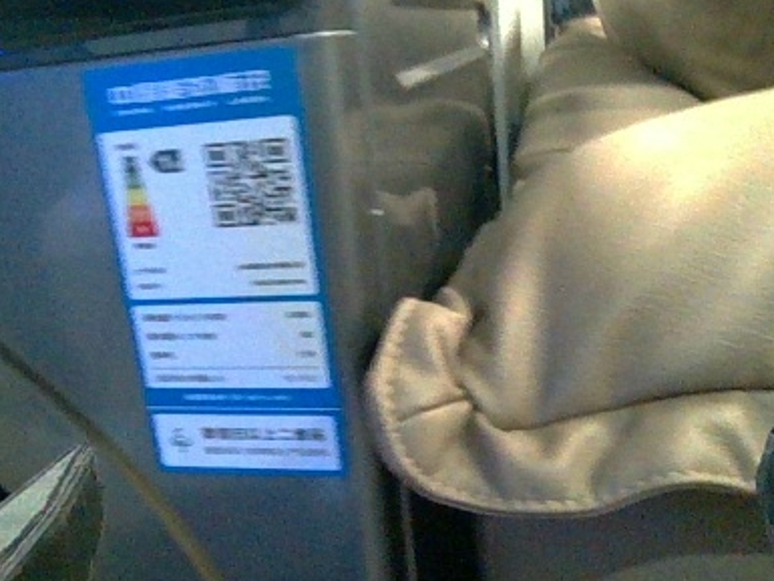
**What's the biggest dimension of the blue-white label?**
Approximately 13.2 cm.

